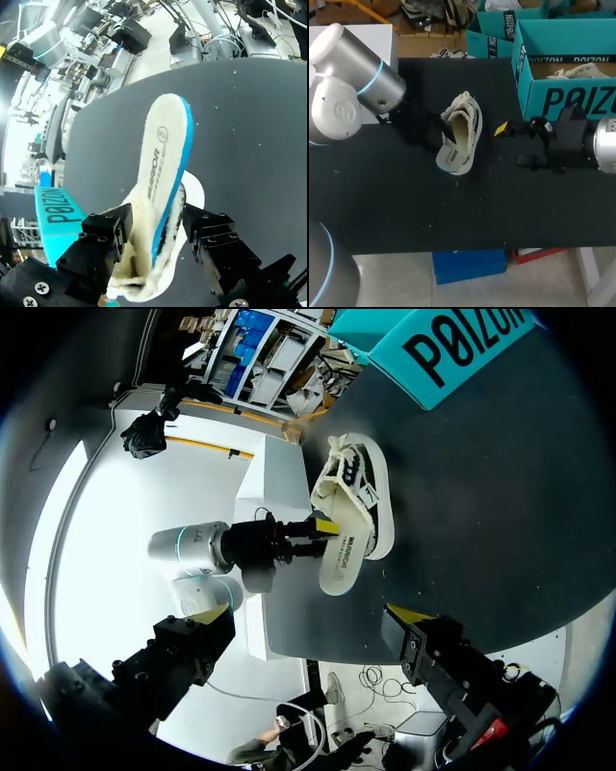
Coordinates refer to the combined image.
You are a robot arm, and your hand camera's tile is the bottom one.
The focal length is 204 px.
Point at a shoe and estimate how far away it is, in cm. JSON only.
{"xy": [358, 486], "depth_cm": 30.2}
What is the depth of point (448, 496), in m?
0.236
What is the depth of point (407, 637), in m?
0.079
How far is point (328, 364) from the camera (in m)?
1.241
